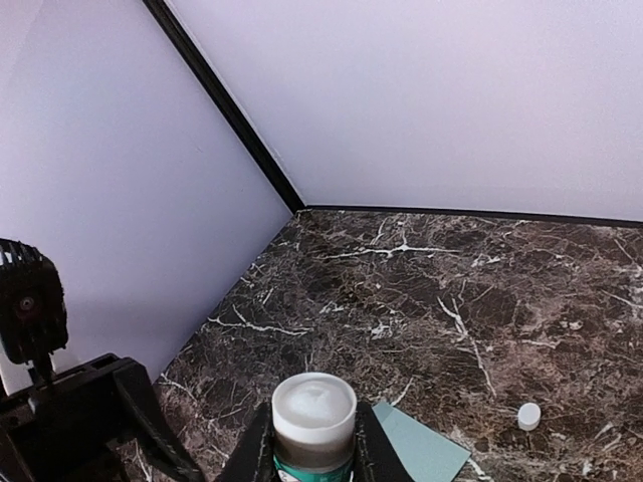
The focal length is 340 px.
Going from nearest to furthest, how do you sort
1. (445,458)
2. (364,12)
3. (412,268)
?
1. (445,458)
2. (364,12)
3. (412,268)

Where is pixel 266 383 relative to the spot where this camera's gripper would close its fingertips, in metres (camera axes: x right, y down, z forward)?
(-0.070, 0.164, 0.402)

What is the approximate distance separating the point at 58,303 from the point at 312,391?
129mm

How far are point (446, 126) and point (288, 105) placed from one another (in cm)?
32.3

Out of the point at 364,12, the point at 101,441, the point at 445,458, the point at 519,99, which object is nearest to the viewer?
the point at 101,441

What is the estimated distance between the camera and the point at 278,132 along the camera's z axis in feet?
2.423

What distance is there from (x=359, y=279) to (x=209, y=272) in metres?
0.367

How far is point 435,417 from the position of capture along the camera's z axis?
1.091ft

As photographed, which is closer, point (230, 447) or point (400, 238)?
point (230, 447)

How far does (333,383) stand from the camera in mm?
87

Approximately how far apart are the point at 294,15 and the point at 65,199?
20.82 inches

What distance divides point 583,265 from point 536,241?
8.4cm

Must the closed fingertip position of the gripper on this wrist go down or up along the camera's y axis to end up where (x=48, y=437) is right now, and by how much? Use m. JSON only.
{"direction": "down", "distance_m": 0.043}

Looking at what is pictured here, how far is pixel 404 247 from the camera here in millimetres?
565

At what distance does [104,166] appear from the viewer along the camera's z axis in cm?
58.6

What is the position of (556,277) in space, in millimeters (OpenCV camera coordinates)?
(314, 46, 365)

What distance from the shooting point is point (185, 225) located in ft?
2.346

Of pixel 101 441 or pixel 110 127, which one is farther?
pixel 110 127

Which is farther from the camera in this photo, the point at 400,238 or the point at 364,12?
the point at 400,238

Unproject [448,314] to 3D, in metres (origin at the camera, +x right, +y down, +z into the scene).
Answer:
(0.180, 0.096, 0.424)

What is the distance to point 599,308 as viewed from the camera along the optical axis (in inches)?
11.86

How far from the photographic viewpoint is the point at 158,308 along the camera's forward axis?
682 millimetres

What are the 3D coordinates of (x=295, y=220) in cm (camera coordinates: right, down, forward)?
(-3.9, -5.2, 83.0)

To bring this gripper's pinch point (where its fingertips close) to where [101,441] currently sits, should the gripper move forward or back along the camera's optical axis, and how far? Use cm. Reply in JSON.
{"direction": "forward", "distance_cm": 4.7}

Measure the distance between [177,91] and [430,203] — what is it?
582 mm

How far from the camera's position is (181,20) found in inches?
24.49

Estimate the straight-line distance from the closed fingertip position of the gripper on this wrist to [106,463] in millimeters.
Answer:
128
